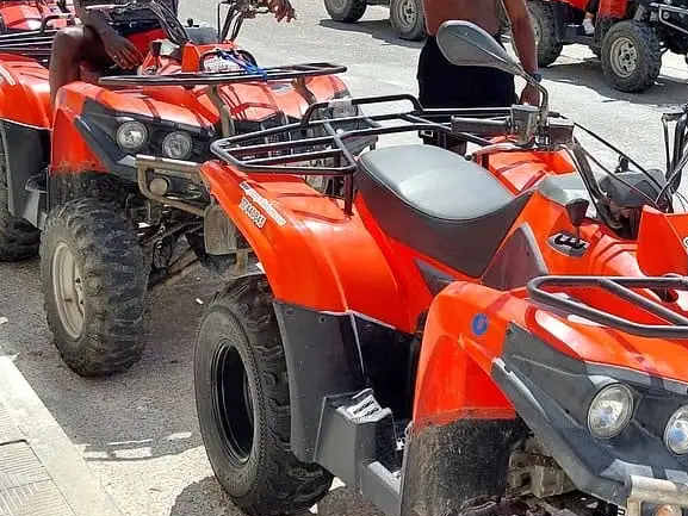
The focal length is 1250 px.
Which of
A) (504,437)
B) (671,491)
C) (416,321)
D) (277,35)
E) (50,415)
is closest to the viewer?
(671,491)

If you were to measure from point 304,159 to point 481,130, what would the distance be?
661mm

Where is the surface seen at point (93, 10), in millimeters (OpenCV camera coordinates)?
(-1087, -1089, 5564)

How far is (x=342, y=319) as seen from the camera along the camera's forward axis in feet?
11.2

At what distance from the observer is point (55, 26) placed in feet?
23.9

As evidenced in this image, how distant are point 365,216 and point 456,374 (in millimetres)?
917

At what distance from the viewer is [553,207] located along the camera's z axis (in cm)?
299

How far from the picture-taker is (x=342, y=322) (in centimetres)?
341

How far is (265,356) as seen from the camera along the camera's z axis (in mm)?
3561

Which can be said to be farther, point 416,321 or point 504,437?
point 416,321

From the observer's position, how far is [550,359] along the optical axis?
2444 millimetres

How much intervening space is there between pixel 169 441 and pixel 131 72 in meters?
1.80

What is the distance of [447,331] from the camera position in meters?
2.78

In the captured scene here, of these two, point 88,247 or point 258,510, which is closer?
point 258,510

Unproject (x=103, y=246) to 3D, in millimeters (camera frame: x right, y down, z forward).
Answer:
(-866, -51, 4712)

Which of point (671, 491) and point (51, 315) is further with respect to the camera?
point (51, 315)

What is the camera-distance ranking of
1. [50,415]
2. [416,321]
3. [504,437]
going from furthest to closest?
[50,415], [416,321], [504,437]

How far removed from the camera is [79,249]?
4765 millimetres

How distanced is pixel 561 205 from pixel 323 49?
10045 mm

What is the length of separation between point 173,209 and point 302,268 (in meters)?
1.81

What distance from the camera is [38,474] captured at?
3.86 m

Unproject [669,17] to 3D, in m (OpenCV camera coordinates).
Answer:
(2.89, -2.14, 10.74)

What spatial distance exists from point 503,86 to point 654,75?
5708 mm
